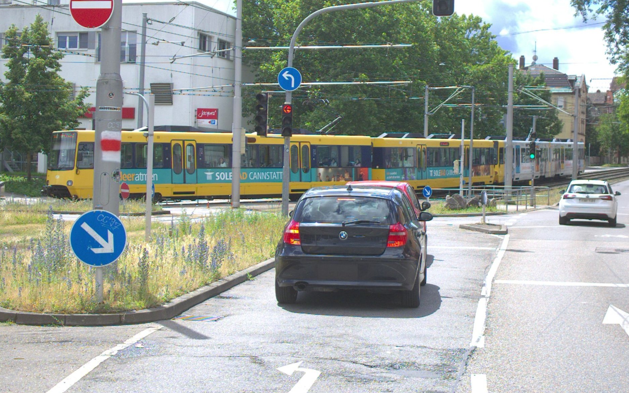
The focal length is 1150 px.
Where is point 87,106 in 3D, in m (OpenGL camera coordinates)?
(-14.20, 5.61, -72.11)

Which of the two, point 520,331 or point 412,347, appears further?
point 520,331

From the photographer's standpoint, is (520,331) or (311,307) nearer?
(520,331)

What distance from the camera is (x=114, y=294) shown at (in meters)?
12.4

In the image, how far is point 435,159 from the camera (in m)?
68.4

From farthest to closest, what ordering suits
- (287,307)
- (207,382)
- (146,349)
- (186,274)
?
(186,274) → (287,307) → (146,349) → (207,382)

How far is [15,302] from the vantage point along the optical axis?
12290 millimetres

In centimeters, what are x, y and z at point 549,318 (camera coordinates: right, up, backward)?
(266, -137, -1308)

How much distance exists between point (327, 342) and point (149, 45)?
70.8m

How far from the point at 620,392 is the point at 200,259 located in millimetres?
9350

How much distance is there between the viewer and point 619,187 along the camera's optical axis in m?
36.8

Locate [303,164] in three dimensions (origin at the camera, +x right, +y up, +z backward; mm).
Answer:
(-580, 1644, -58650)

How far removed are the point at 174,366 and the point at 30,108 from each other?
64557 mm

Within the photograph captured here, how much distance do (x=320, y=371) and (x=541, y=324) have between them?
408 centimetres

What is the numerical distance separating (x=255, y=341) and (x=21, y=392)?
2935 mm

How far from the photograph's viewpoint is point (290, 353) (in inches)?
396

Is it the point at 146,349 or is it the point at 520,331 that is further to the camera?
the point at 520,331

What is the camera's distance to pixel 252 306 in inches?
544

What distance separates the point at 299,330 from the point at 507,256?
471 inches

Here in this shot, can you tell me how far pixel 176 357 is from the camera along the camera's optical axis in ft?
31.8

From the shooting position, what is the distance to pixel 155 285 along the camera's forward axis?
12.4 m

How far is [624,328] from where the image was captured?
40.0ft

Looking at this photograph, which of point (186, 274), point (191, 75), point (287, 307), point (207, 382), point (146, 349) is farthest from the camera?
point (191, 75)
